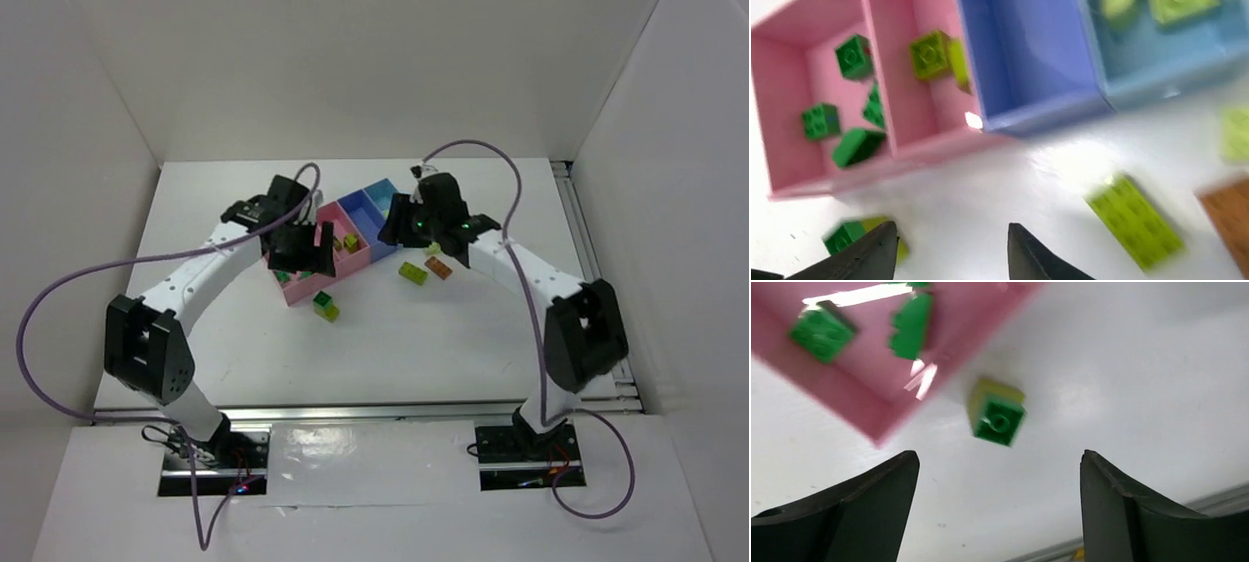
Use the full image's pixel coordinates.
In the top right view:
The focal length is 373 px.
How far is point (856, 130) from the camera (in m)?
0.340
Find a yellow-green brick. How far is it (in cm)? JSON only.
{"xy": [1135, 221], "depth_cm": 24.7}
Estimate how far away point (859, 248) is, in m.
0.112
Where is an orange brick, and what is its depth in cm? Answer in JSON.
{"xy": [1233, 224], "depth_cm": 22.8}
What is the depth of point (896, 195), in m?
0.363
